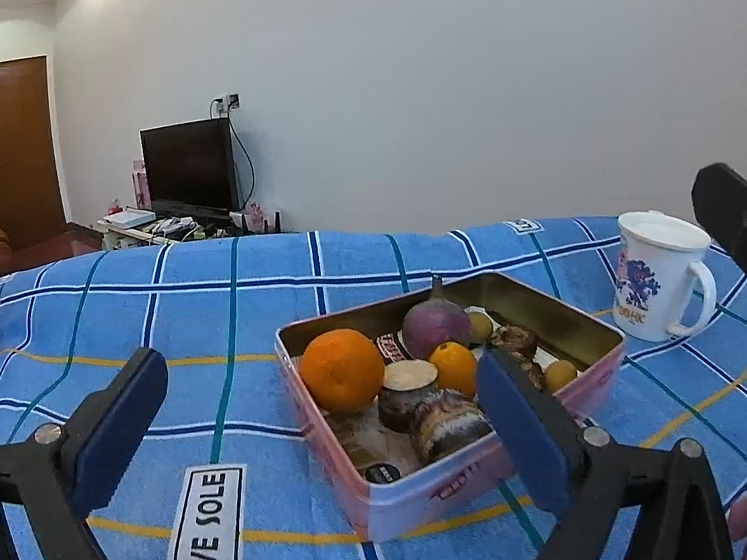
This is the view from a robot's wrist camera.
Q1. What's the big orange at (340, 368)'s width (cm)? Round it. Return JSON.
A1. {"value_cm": 4}

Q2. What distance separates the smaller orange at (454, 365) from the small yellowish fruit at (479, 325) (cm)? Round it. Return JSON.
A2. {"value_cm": 7}

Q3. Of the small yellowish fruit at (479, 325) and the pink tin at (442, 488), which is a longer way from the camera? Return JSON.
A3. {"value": "small yellowish fruit"}

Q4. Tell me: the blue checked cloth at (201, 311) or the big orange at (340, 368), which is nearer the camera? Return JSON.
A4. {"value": "big orange"}

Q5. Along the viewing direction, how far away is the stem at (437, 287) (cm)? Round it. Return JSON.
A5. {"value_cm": 28}

